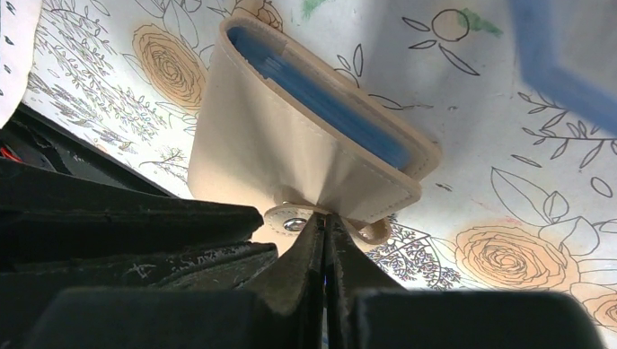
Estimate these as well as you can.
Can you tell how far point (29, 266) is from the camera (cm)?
Its depth is about 9.9 centimeters.

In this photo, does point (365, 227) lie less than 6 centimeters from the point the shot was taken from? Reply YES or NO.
NO

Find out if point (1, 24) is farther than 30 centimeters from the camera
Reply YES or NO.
NO

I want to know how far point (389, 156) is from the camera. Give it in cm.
Estimated at 11.8 centimeters.

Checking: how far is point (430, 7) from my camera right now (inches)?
Roughly 3.4 inches.

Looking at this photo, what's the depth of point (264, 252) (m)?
It's roughly 0.132 meters from the lens.

